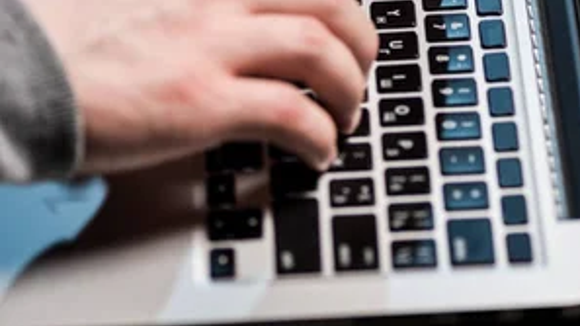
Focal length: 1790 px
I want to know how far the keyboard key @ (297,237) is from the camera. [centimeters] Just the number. 58
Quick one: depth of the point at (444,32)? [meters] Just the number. 0.63
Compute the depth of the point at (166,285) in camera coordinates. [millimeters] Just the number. 569
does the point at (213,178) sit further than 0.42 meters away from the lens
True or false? True.
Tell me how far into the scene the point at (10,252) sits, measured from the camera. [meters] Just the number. 0.57
